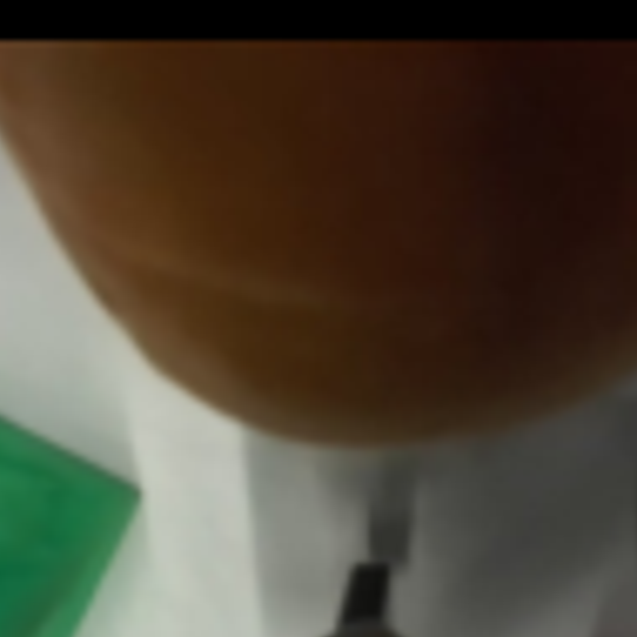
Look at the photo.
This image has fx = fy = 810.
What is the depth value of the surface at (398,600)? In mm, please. 164 mm
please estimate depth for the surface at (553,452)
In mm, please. 150 mm
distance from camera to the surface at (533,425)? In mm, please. 149 mm
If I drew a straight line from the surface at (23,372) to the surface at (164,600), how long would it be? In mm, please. 55 mm
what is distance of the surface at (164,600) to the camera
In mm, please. 175 mm
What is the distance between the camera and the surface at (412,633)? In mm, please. 165 mm
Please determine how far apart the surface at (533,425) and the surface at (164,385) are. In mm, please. 71 mm
